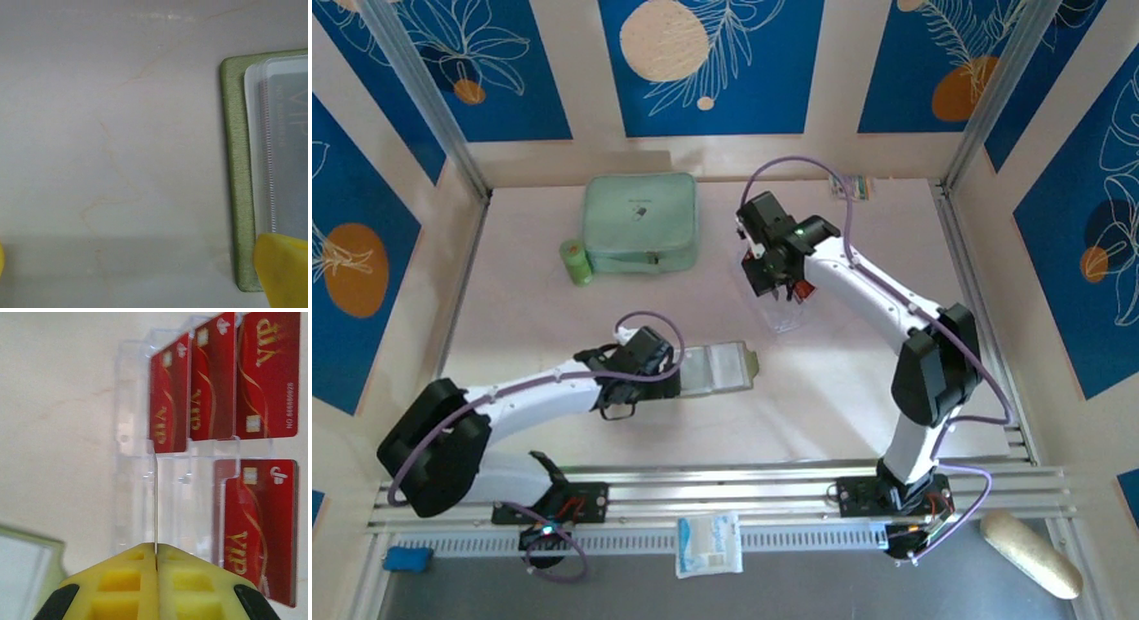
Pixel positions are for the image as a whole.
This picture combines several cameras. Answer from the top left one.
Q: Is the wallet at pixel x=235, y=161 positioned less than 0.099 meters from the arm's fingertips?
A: Yes
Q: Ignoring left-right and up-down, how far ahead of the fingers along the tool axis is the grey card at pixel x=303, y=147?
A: About 3.0 centimeters
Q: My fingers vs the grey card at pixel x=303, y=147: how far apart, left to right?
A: Right by 7.6 centimeters
